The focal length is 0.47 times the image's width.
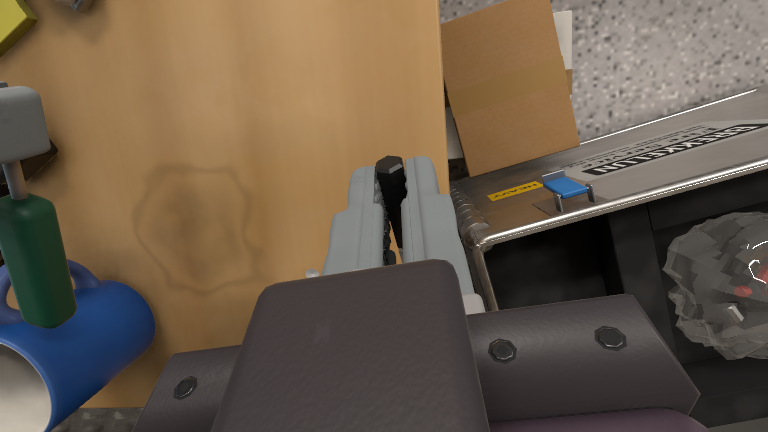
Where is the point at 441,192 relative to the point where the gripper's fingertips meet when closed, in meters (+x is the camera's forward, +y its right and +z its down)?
(0.116, 0.037, -0.006)

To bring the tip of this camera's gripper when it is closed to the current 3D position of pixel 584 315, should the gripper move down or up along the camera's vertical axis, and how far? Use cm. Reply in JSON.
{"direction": "down", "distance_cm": 2.9}

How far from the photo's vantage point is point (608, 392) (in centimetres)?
5.6

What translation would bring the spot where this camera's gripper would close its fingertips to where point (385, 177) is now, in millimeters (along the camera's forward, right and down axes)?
(-16, -5, -4)

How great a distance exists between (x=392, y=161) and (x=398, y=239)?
39mm

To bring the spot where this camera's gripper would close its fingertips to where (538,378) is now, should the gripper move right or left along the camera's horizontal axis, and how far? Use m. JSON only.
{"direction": "right", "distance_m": 0.019}

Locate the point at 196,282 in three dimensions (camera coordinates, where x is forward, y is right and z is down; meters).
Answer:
(0.309, -0.155, 0.055)

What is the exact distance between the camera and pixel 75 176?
30.0 centimetres

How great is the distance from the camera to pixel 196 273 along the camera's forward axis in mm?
307

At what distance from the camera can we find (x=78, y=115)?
28.9 cm

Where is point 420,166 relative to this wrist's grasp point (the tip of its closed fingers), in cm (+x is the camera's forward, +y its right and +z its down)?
(-1.8, 0.8, -0.8)

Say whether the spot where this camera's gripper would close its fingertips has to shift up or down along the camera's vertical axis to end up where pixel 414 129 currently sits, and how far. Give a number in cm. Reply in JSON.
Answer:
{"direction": "up", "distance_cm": 5.0}

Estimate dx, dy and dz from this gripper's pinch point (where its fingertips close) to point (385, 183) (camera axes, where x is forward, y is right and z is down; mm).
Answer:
(-13, -5, -2)

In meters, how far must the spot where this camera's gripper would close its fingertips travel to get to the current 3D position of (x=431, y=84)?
0.13

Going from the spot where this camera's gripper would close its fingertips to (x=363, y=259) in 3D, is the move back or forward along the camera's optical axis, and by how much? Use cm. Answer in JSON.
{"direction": "back", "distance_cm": 5.1}

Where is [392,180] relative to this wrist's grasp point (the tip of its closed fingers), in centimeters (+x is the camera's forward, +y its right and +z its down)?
(-1.6, -0.2, -0.2)

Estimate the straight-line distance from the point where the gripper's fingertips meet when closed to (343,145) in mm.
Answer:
127

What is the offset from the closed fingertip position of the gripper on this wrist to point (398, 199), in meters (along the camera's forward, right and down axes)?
(-0.009, 0.000, 0.004)
